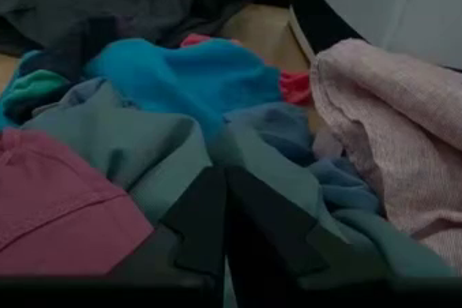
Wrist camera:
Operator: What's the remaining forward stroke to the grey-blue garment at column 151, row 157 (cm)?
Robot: 5.3cm from the fingertips.
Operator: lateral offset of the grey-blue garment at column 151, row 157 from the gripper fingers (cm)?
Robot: About 2.1cm left.
